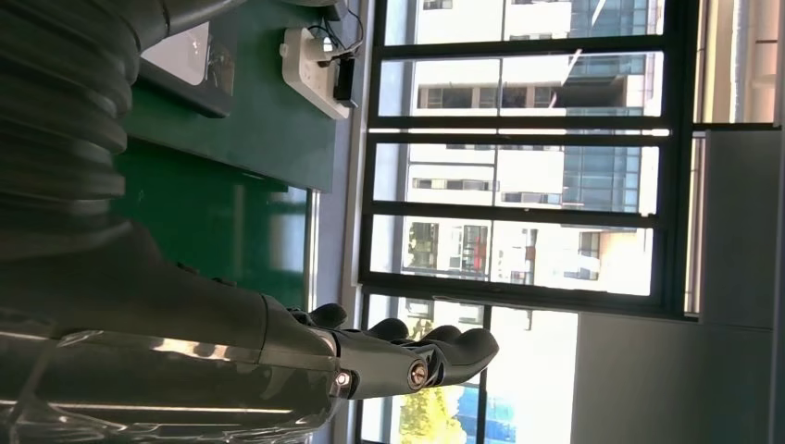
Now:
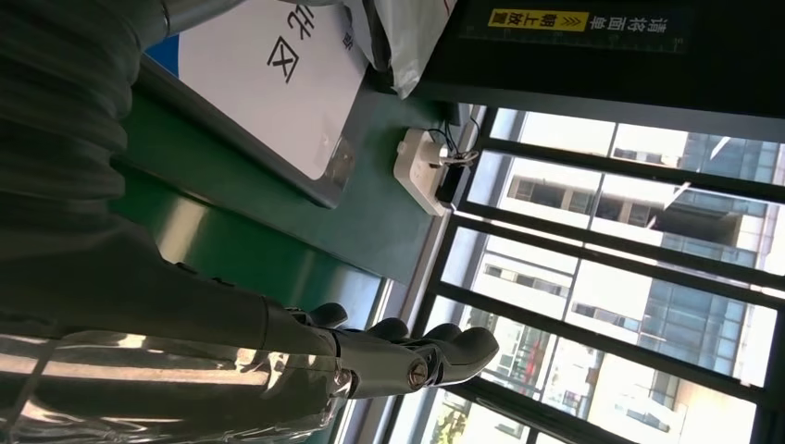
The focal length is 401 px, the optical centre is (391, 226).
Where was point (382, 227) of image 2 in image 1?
[289, 136]
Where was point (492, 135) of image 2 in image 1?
[387, 42]
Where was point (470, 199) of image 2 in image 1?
[382, 113]
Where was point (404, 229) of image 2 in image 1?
[314, 138]
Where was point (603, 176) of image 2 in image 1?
[501, 61]
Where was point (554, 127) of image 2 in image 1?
[446, 20]
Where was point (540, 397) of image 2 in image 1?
[488, 279]
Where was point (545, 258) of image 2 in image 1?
[466, 155]
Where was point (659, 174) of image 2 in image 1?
[553, 48]
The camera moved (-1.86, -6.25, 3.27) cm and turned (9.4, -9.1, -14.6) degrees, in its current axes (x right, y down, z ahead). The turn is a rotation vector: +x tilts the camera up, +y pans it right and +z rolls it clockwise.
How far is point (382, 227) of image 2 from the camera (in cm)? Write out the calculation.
In image 1: (289, 136)
Lens distortion: small
Corrected for the turn = (289, 136) rotated by (-9.4, 9.1, 14.6) degrees = (372, 190)
Parallax in y = 190 - 227 = -37 px
Pixels from centre = 190 - 226 = -36 px
Depth = (focal length × move down - pixels from centre × move ahead) / parallax = (401 × (-6.25) - (-36) × 3.27) / (-37) = (-2506.25 - (-117.72)) / (-37) = -2388.53 / (-37) = 64.6 cm
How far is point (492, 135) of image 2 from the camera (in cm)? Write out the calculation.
In image 1: (387, 42)
Lens distortion: small
Corrected for the turn = (387, 42) rotated by (-9.4, 9.1, 14.6) degrees = (486, 126)
Parallax in y = 126 - 135 = -9 px, too small to triangulate
Depth by eye ≈ 323.6 cm
